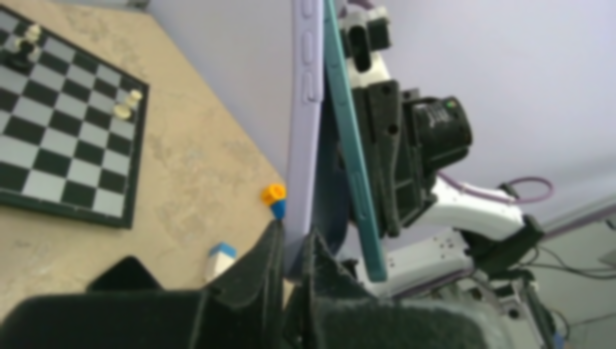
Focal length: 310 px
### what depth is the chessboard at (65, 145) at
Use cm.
Around 41.3 centimeters.

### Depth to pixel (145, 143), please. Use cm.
Close to 54.6 centimeters.

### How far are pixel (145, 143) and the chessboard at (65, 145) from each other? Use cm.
approx 13.9 centimeters

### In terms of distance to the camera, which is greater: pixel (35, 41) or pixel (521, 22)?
Pixel (521, 22) is farther.

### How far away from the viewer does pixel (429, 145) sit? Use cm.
The camera is 30.8 centimeters from pixel (429, 145).

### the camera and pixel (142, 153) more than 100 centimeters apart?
no

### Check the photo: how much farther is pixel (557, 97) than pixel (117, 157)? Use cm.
That's about 19.7 centimeters.

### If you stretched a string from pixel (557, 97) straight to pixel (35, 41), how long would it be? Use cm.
They're about 96.0 centimeters apart.

